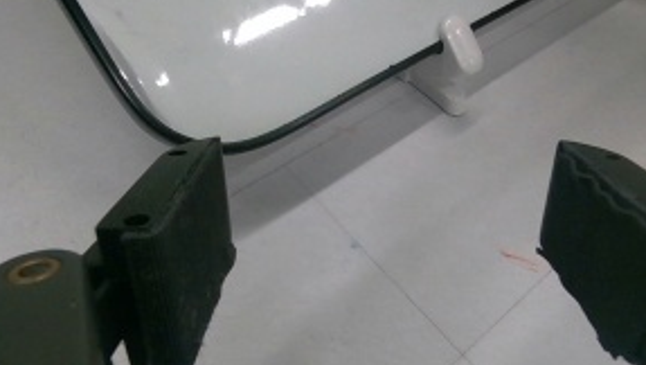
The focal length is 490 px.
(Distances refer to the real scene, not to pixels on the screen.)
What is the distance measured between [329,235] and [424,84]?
0.267 feet

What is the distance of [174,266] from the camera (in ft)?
0.260

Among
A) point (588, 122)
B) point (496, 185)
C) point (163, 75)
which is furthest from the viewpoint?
point (588, 122)

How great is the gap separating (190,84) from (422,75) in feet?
0.330

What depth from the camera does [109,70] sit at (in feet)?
0.447

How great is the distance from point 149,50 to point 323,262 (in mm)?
81

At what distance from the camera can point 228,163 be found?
0.186 m

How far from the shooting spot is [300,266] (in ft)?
0.527

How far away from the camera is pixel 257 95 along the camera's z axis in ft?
0.499

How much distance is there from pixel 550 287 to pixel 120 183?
15.4cm

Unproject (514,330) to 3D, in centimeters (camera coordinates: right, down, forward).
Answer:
(6.1, 4.7, 14.9)

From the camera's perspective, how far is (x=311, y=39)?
161 mm

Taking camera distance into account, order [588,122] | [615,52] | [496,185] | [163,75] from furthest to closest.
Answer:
[615,52] → [588,122] → [496,185] → [163,75]

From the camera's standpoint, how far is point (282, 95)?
0.510 feet

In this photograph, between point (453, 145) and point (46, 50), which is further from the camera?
point (46, 50)

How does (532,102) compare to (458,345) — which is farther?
(532,102)

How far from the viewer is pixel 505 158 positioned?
0.632ft

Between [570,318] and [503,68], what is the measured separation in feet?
0.403

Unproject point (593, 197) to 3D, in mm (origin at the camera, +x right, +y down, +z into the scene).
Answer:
(51, 3, 88)

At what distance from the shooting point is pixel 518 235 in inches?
6.71

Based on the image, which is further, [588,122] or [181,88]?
[588,122]

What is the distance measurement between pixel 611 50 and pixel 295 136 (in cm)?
16.6

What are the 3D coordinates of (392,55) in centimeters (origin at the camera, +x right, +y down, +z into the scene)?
(2.5, -4.4, 17.4)
